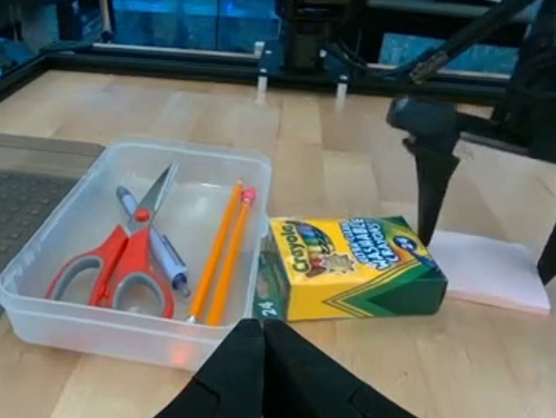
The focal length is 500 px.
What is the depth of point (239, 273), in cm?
33.1
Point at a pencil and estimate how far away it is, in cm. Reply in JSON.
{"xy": [222, 286], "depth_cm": 30.8}
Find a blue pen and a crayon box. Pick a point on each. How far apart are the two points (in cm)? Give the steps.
Blue pen: at (171, 262), depth ≈ 31.5 cm
Crayon box: at (345, 269), depth ≈ 30.1 cm
Gap in the image plane ≈ 10.6 cm
Depth gap = 31.5 − 30.1 = 1.4 cm
Distance = √(gap in the image plane² + depth gap²) = √(10.6² + 1.4²) = 10.7 cm
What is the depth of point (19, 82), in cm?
66.8
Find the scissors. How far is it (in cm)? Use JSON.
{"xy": [120, 258], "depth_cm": 32.2}
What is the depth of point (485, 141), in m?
0.309
